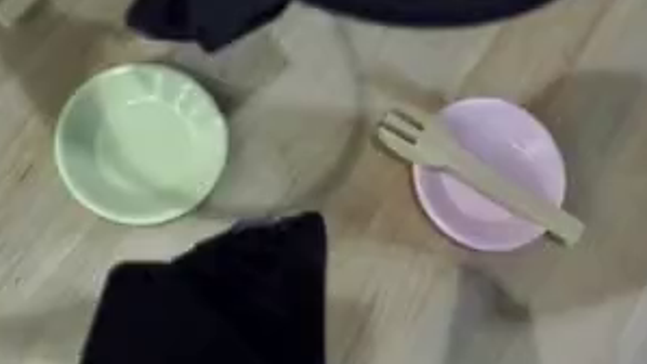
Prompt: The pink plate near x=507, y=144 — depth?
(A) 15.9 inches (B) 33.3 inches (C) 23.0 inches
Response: (A)

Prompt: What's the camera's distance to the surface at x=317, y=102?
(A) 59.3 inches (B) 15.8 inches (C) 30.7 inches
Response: (B)

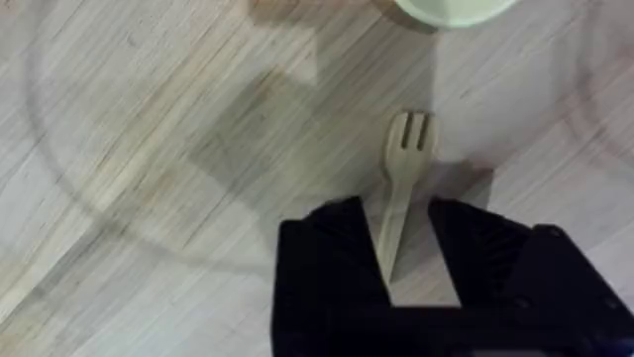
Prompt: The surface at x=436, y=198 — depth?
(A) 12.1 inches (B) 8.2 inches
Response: (B)

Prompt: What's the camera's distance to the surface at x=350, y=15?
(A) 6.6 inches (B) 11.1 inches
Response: (A)

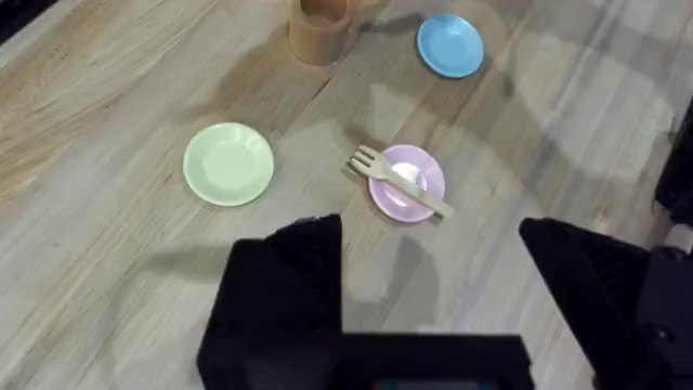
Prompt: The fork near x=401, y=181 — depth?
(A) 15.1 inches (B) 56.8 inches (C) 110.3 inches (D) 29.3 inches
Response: (A)

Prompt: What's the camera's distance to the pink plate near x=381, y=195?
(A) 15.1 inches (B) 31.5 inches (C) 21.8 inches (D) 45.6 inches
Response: (A)

